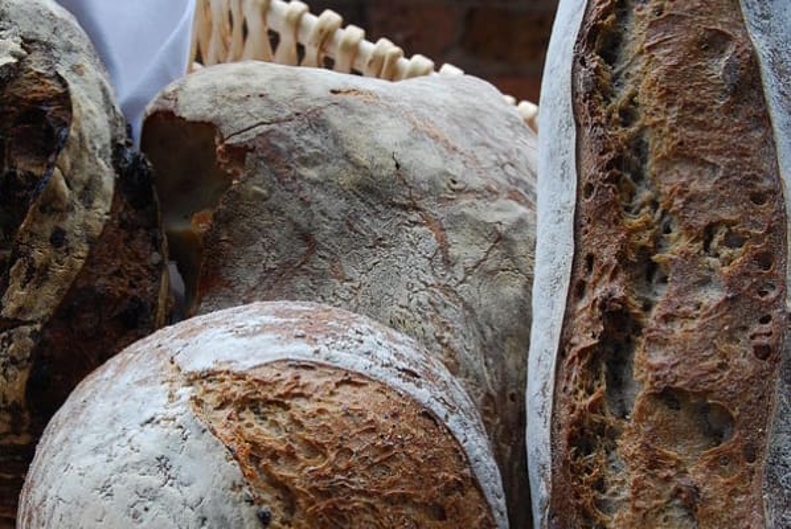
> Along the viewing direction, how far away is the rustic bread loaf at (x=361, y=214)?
928 mm
